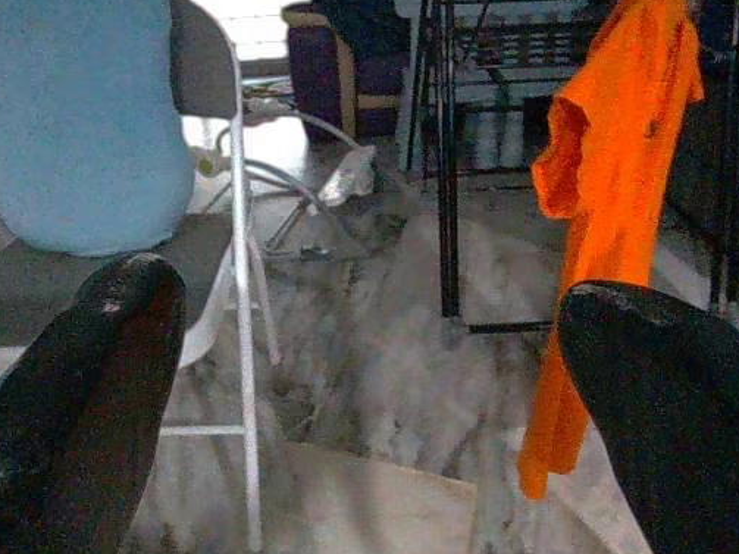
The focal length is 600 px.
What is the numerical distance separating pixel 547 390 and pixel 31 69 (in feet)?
2.573

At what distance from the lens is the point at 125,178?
782 mm

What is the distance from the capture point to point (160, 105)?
778mm

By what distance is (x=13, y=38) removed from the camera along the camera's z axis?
750 millimetres

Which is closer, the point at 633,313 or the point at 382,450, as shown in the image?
the point at 633,313

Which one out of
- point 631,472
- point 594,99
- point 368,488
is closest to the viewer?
point 631,472

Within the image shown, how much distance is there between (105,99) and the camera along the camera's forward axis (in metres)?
0.759

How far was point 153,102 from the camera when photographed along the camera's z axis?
2.533ft

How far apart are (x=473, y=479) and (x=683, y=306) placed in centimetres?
96.9

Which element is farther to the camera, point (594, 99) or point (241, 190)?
point (241, 190)

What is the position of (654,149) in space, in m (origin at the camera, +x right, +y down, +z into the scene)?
(0.306, -0.138, 0.647)

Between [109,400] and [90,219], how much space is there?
0.812 meters

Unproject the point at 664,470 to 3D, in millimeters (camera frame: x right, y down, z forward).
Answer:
(37, 25, 77)

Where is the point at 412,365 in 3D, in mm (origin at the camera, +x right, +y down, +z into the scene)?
(84, 176, 1205)

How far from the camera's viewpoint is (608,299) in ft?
0.299

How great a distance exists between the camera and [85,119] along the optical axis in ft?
2.508

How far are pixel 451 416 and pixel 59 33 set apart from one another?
0.873 meters

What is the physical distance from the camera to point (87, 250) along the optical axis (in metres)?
0.814

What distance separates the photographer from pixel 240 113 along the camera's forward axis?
32.63 inches

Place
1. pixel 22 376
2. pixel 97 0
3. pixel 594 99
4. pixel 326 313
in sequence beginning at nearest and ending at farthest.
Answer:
pixel 22 376, pixel 594 99, pixel 97 0, pixel 326 313

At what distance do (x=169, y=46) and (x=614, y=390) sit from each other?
2.739ft

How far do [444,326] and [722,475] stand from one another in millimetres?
1243

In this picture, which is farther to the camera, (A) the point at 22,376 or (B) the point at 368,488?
(B) the point at 368,488
